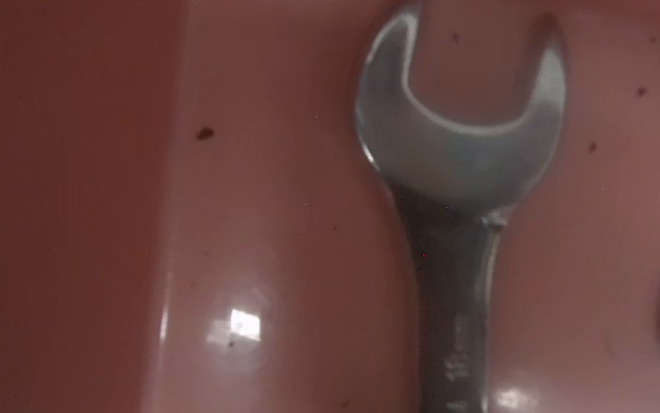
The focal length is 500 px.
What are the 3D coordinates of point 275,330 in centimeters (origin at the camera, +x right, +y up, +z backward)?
(-0.9, -2.2, -10.1)

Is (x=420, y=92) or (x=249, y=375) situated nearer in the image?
(x=420, y=92)

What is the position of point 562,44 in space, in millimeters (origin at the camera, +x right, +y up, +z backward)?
(39, 25, -78)

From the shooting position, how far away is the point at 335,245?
95mm

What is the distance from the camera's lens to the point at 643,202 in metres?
0.085

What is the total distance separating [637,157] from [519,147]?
23mm

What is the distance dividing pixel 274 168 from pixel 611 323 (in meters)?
0.069

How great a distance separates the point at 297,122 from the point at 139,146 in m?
0.025

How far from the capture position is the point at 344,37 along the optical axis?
0.083 metres

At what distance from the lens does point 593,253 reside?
0.088 meters

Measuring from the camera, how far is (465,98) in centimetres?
8.2

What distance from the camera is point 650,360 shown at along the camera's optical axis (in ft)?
0.298

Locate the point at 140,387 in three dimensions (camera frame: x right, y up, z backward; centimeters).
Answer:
(-3.5, -3.2, -10.4)

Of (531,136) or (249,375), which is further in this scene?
(249,375)

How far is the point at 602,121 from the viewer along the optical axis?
82 millimetres

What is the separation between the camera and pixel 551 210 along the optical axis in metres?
0.088

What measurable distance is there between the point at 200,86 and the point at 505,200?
2.19 inches

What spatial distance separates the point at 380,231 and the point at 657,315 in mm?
55

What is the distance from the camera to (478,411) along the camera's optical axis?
0.094m
